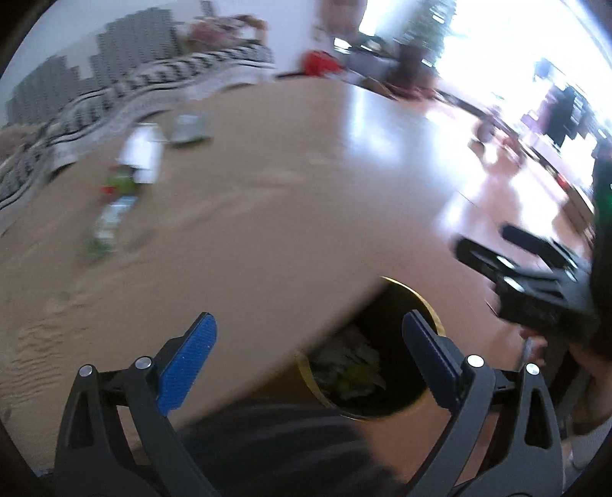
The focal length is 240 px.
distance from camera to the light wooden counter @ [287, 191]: 0.239 m
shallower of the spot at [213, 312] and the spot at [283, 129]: The spot at [213, 312]
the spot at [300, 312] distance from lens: 0.166 m
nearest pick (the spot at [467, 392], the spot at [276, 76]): The spot at [467, 392]
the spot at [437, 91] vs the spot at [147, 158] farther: The spot at [437, 91]
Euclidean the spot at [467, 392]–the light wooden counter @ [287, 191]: 0.227 m
